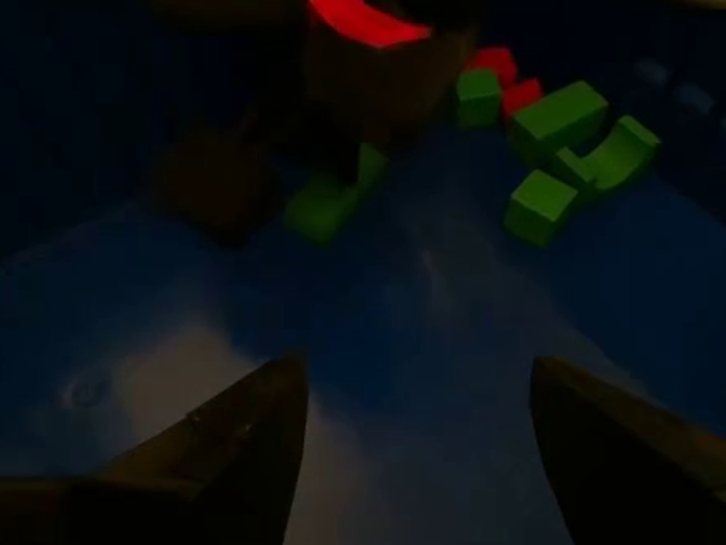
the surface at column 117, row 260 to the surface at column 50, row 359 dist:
2.8 in
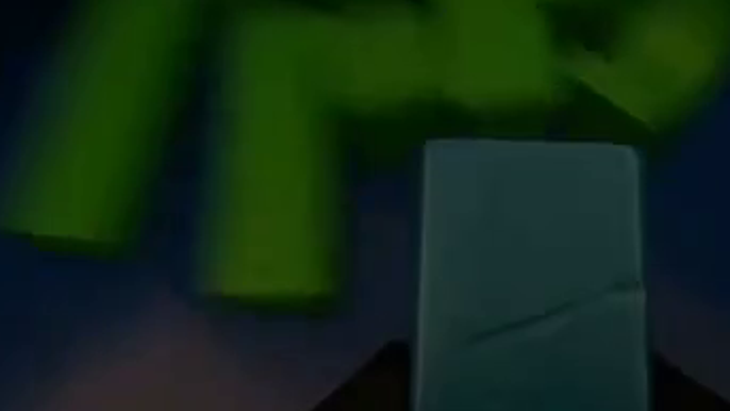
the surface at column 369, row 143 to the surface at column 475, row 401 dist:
5.0 in
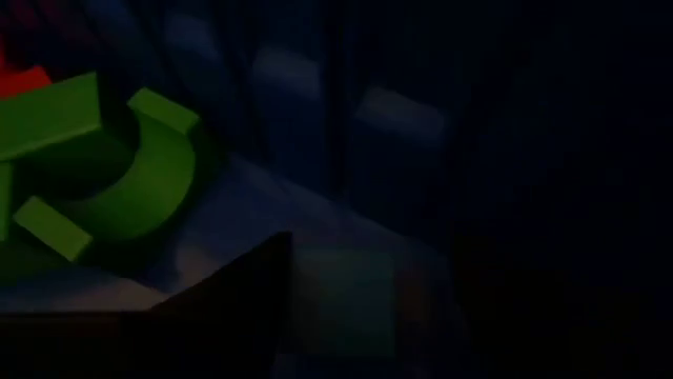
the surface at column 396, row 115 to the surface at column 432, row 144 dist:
0.5 in
